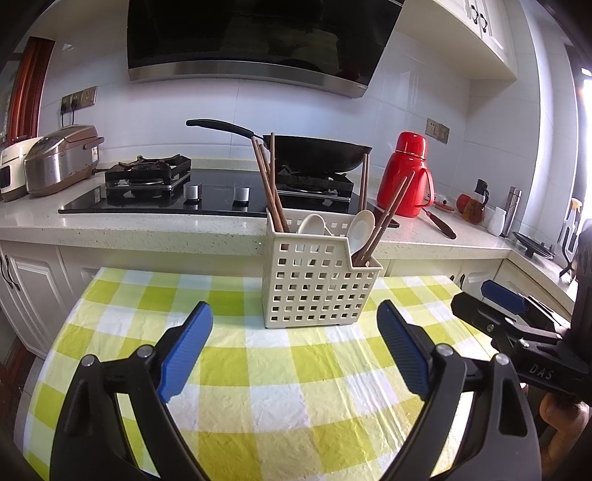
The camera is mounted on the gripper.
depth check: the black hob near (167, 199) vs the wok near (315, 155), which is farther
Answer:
The wok is further away.
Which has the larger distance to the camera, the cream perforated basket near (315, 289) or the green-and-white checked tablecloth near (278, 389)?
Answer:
The cream perforated basket is deeper.
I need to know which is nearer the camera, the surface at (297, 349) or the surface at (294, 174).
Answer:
Looks like the surface at (297, 349).
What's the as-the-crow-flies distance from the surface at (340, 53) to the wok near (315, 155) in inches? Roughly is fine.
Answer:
My estimate is 18 inches.
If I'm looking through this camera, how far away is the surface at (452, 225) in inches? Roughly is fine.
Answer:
I'd estimate 24 inches.
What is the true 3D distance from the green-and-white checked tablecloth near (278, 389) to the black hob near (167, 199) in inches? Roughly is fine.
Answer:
16 inches or so.
